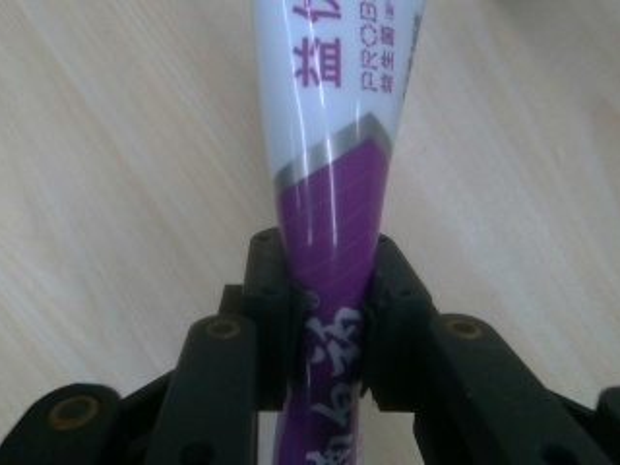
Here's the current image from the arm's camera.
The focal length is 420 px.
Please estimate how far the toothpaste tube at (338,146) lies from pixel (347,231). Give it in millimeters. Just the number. 16
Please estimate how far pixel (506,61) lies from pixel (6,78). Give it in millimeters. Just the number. 186
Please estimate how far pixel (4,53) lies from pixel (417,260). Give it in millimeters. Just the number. 174
